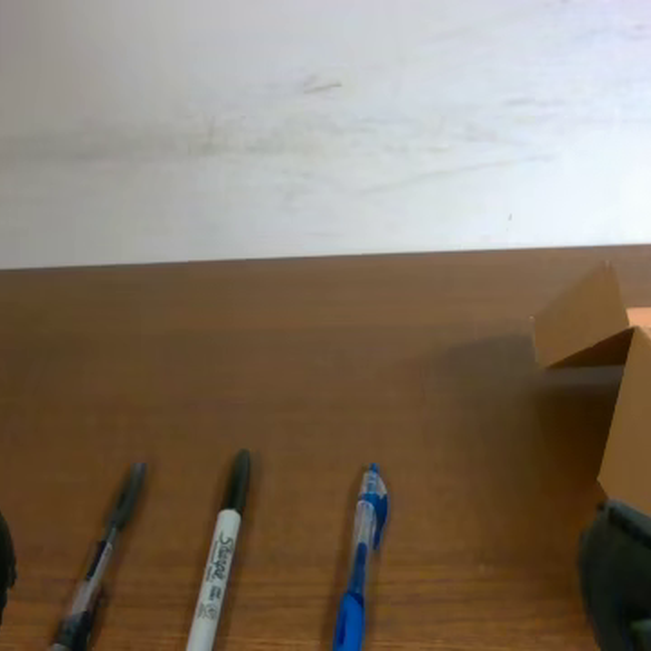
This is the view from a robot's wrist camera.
Q: In this wrist-cam shot, is the white marker right of the fingers?
A: no
Q: How far am I from the blue pen near (373,494), measured at the fingertips? Round it. Reply in plain English.
A: Straight-line range from the fingertips to the blue pen near (373,494): 9 inches.
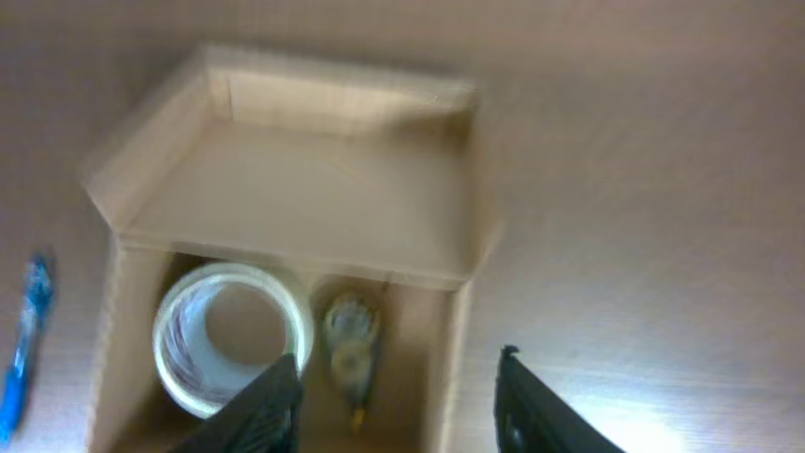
Q: In this wrist-cam shot, is the box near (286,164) right of the fingers?
A: no
Q: How far am I from the tape roll, measured at the fingertips? Round it. Reply in plain English.
A: Straight-line range from the fingertips to the tape roll: 9 inches.
